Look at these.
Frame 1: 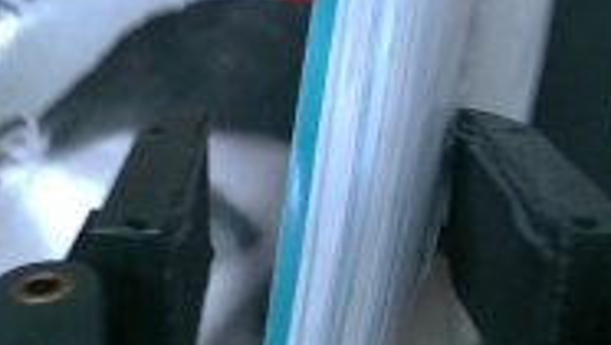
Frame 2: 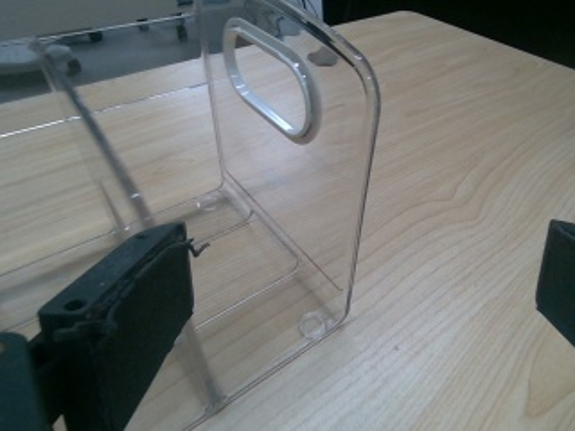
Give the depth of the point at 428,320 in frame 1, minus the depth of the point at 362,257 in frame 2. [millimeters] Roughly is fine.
-141 millimetres

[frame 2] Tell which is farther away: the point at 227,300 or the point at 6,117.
the point at 6,117

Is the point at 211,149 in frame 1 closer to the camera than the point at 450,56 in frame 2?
yes

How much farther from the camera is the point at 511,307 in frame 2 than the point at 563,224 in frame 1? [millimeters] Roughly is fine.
145 millimetres

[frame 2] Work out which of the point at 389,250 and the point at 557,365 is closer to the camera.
the point at 557,365

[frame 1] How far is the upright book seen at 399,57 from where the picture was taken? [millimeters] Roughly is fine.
81 millimetres

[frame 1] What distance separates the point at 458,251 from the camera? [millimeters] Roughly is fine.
98 millimetres

